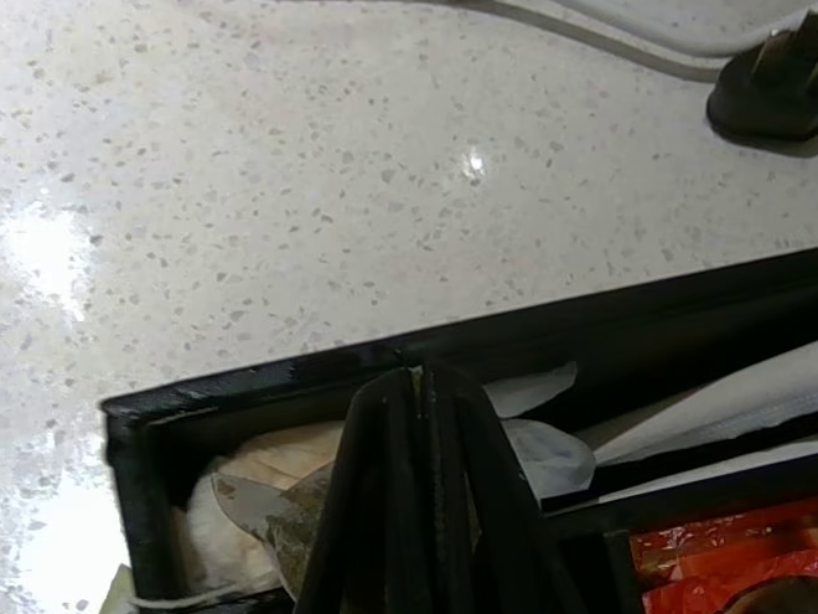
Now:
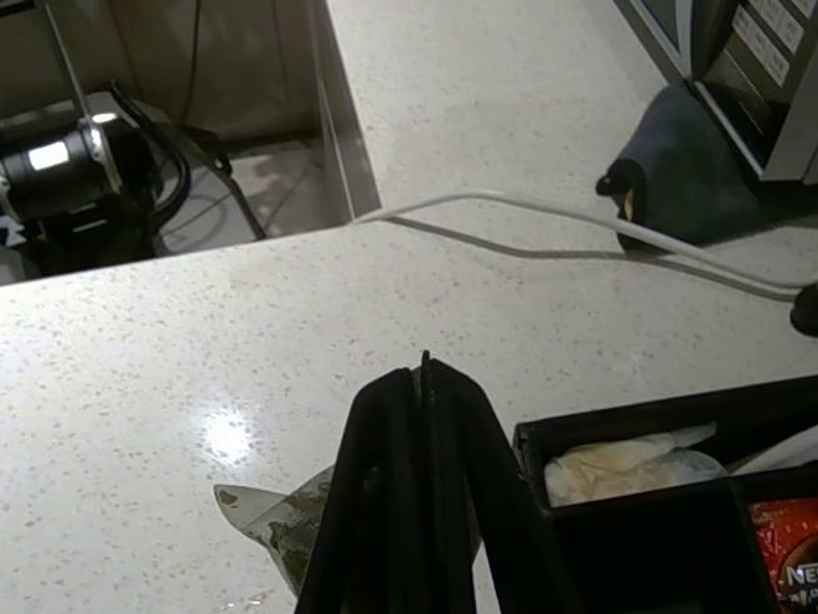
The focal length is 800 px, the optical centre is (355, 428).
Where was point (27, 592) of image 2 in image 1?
out of view
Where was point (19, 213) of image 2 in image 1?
out of view
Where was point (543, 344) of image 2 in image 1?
[288, 162]
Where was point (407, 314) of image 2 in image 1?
[45, 106]
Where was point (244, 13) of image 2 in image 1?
out of view
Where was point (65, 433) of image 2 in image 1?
out of view
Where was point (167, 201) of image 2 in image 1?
out of view
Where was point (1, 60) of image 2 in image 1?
out of view
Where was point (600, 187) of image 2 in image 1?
out of view
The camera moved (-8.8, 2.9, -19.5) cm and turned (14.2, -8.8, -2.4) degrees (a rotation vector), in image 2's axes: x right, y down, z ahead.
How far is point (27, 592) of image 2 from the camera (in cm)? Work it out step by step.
Match in image 1: out of view, so can't triangulate
Depth ≈ 40.9 cm
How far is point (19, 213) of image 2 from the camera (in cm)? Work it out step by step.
Match in image 1: out of view, so can't triangulate
Depth ≈ 126.7 cm
